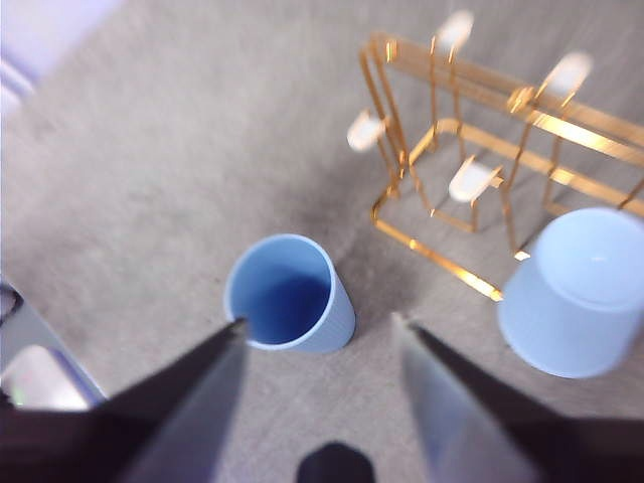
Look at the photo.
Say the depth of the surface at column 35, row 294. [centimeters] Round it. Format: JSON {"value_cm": 53}
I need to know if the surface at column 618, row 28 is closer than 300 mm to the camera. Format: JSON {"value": false}
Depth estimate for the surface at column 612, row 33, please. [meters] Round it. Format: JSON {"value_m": 0.45}
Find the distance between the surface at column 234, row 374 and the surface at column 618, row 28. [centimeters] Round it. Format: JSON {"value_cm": 51}
